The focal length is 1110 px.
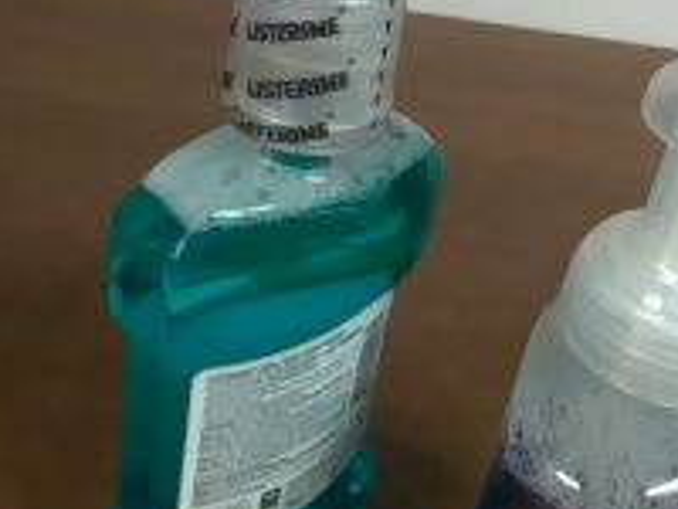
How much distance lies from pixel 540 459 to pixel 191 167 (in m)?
0.086

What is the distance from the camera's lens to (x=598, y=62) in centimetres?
59.9

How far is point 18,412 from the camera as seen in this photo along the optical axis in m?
0.333

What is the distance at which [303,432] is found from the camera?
246mm

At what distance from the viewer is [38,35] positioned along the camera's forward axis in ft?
1.732

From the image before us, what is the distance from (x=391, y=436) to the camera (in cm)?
34.9

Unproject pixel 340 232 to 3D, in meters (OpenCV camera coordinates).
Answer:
(0.000, -0.005, 0.213)

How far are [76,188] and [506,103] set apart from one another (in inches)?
8.73

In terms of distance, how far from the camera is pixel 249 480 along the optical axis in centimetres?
24.6

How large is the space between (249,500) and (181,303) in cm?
6.4

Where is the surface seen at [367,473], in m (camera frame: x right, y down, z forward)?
(0.007, 0.056, 0.292)

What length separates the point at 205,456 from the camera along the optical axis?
0.234 metres

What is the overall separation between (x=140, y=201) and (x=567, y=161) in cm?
33.4

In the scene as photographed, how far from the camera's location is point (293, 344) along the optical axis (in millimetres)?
224

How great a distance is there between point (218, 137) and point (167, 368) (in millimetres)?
46

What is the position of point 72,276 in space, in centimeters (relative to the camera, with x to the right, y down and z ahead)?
(-9.3, 0.7, 38.6)

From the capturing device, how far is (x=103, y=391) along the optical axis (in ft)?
1.130
